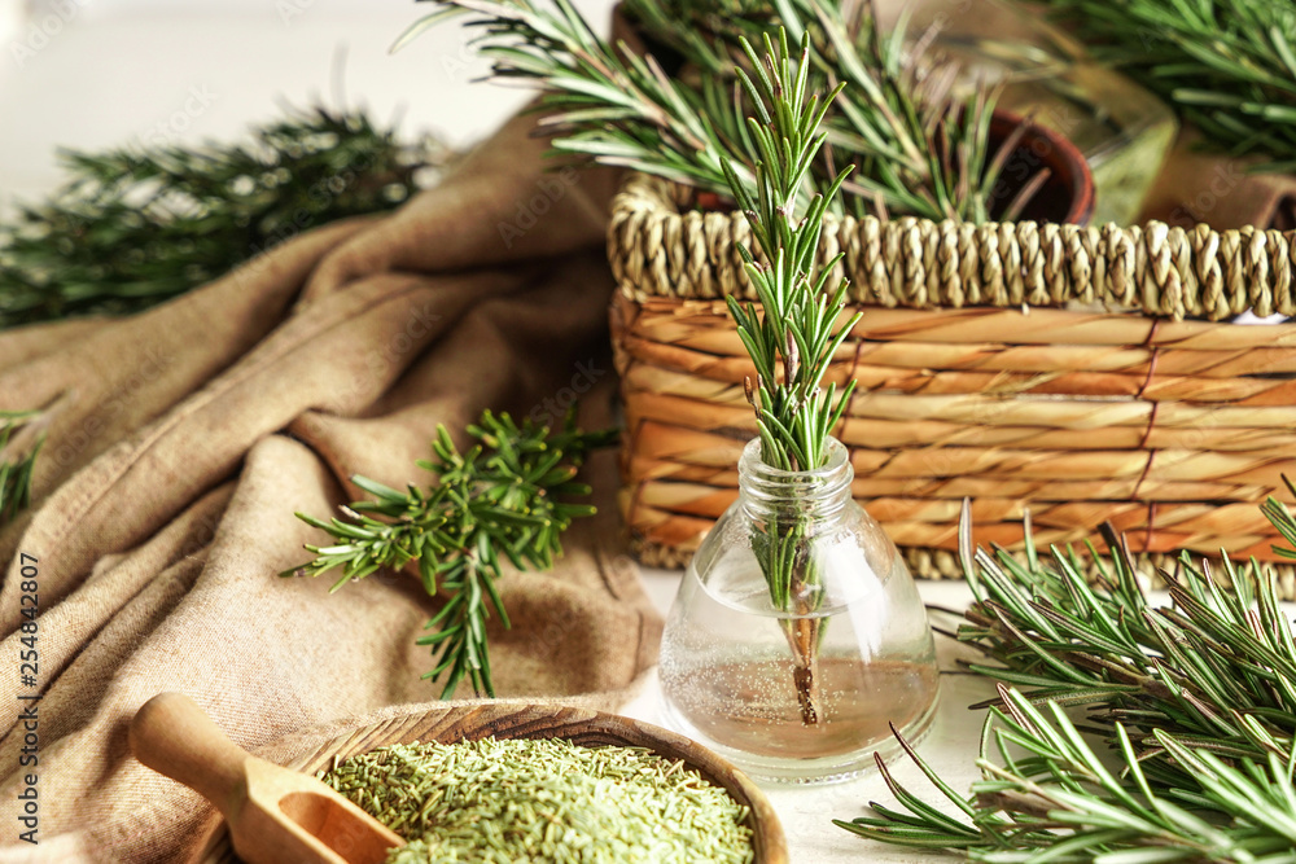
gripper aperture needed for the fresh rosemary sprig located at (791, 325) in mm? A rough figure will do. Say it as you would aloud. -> Thirty-two millimetres
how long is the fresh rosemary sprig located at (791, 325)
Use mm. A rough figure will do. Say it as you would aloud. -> One hundred ninety-seven millimetres
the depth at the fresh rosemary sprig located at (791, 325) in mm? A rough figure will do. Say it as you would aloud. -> Four hundred thirty-nine millimetres
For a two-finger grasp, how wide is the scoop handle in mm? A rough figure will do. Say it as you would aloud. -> Nineteen millimetres
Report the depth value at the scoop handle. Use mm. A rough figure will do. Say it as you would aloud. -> Four hundred thirty-two millimetres
